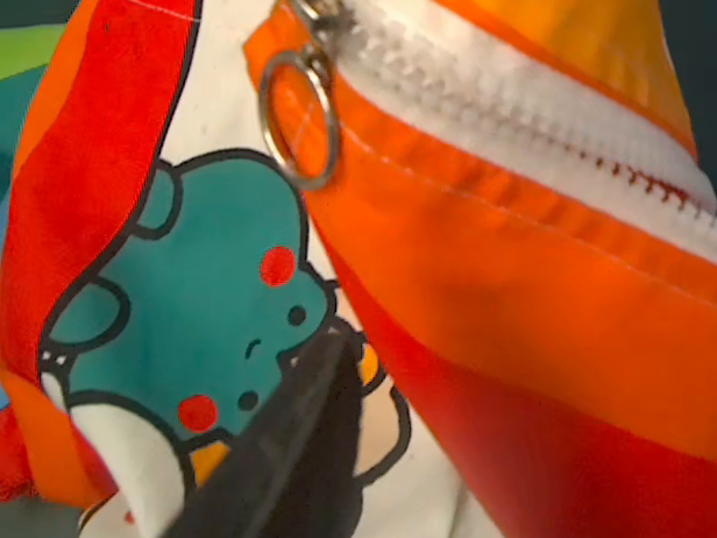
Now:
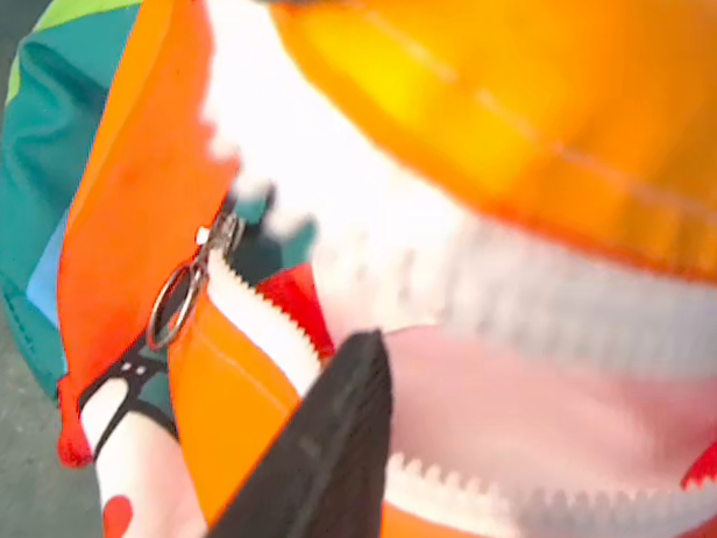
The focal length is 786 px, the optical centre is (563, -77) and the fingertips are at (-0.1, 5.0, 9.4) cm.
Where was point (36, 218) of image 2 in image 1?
out of view
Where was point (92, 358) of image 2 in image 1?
[25, 388]
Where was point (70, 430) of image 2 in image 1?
[0, 466]
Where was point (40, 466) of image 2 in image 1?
out of view
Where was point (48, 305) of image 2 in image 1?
out of view
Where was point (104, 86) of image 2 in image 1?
[5, 148]
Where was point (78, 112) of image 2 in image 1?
out of view
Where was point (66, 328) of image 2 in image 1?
out of view
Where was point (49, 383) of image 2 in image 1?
out of view
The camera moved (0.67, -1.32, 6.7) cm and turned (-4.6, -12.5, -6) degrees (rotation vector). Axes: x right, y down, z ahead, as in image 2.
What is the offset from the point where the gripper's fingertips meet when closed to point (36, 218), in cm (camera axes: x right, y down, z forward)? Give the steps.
Same point in image 1: out of view, so can't triangulate
Depth by eye ≈ 23.5 cm
Right of the camera ≈ -15.8 cm
Down from the camera ≈ 8.3 cm
From the fingertips = (right, down, depth) - fingertips = (-15.8, 8.3, 23.5) - (-0.1, 5.0, 9.4) = (-15.7, 3.3, 14.1) cm
Between the fingers? no
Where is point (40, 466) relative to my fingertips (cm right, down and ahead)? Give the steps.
Same point in image 1: out of view, so can't triangulate
Depth by eye ≈ 22.9 cm
Right of the camera ≈ -15.3 cm
Down from the camera ≈ 14.9 cm
From the fingertips = (right, down, depth) - fingertips = (-15.3, 14.9, 22.9) - (-0.1, 5.0, 9.4) = (-15.2, 9.9, 13.5) cm
Between the fingers? no
